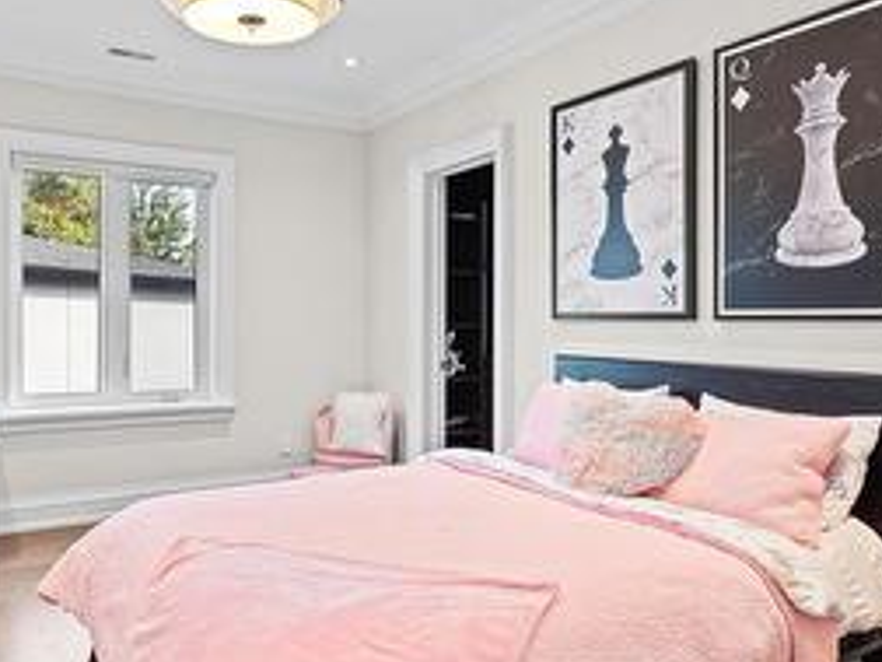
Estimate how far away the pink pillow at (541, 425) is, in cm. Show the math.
Endpoints: (551, 382), (534, 466)
Actual size ~ 35.4 cm
Apparent size = sqrt((551 - 534)**2 + (466 - 382)**2) = 86 px
Focal length ~ 800 px
Distance from the camera = focal length * actual size / apparent size = 800 * 35.4 / 86 = 329.3 cm
